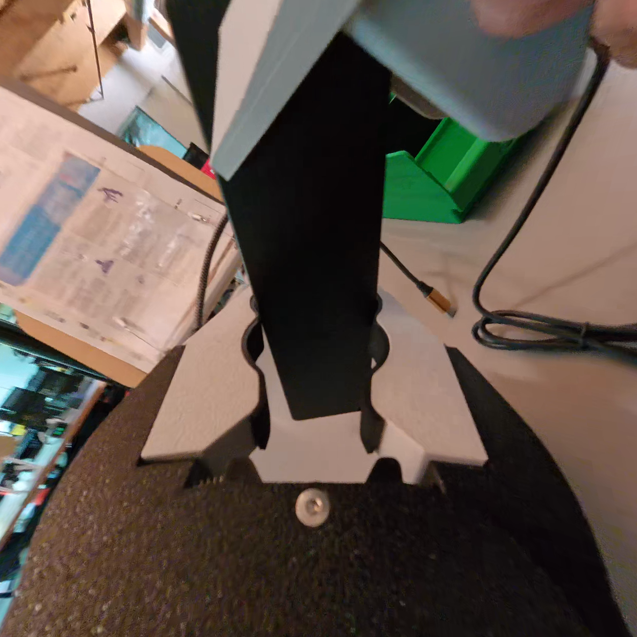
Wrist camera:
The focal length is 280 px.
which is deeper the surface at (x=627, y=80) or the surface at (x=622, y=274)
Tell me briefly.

That's the surface at (x=627, y=80).

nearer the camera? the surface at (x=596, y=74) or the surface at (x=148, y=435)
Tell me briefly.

the surface at (x=148, y=435)

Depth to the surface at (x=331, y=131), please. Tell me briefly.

About 6.9 cm.

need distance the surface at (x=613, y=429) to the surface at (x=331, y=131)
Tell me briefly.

About 19.5 cm, straight-line.

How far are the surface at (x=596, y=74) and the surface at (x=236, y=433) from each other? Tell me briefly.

20.4 cm

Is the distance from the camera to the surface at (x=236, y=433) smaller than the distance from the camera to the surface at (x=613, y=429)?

yes

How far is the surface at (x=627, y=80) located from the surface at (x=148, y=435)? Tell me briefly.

That's roughly 40.1 cm.

